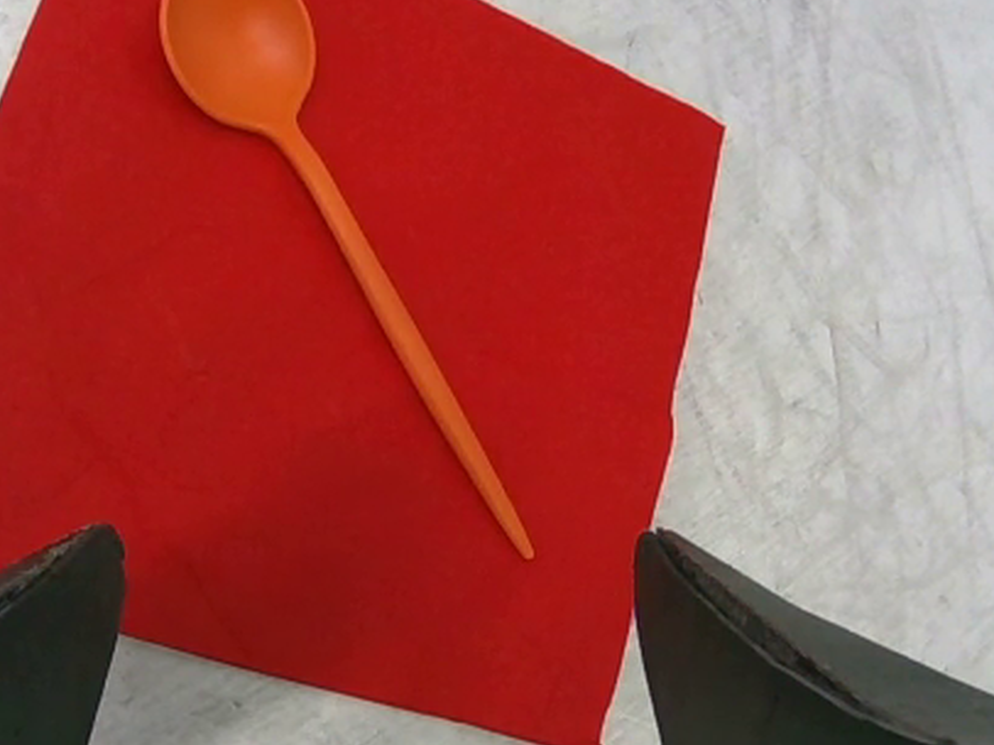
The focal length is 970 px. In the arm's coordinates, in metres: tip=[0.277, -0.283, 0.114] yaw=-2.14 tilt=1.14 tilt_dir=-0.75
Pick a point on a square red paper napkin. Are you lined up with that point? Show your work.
Square red paper napkin: pixel (126, 329)
Spot straight below the gripper: (255, 583)
Gap right in the picture ≈ -0.036 m
Gap up in the picture ≈ 0.059 m
Picture right, in the arm's axes = (cos(yaw), sin(yaw)) = (cos(-2.14), sin(-2.14)) = (-0.539, -0.842)
Picture up, in the arm's axes = (-sin(yaw), cos(yaw)) = (0.842, -0.539)
Move = gap right × picture right + gap up × picture up = -0.036 × (-0.539, -0.842) + 0.059 × (0.842, -0.539) = (0.069, -0.001) m
New position = tip + move = (0.277, -0.283) + (0.069, -0.001) = (0.346, -0.284) m
Length of the move = √(0.069² + (-0.001)²) = 0.069 m
Lined up (within 0.02 m)? 0.069 ≥ 0.02, so no
